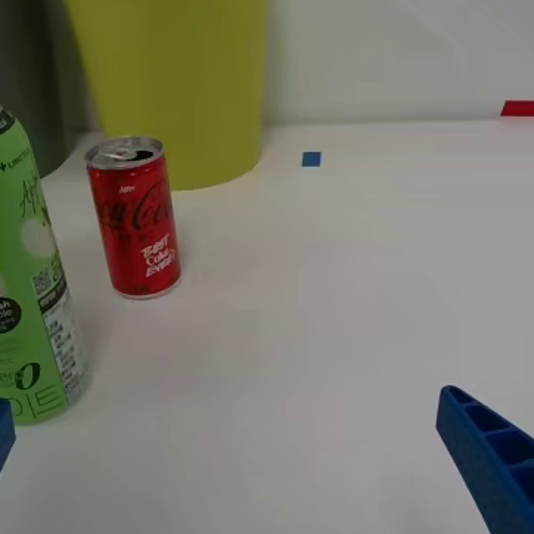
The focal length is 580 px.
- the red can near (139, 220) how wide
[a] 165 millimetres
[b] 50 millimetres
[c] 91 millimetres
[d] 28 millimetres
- b
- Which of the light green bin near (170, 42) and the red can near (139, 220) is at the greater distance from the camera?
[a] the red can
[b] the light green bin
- b
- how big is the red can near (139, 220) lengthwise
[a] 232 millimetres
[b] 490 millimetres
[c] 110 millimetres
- c
